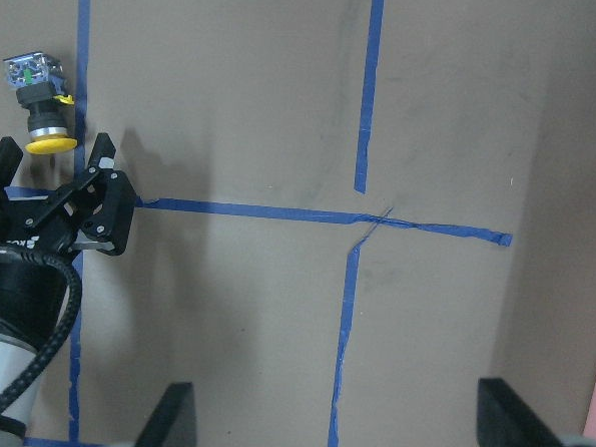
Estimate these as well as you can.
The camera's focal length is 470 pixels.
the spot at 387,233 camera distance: 405 millimetres
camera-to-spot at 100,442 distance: 437 millimetres
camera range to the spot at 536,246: 404 millimetres
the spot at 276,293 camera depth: 414 millimetres
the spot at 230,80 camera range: 391 millimetres
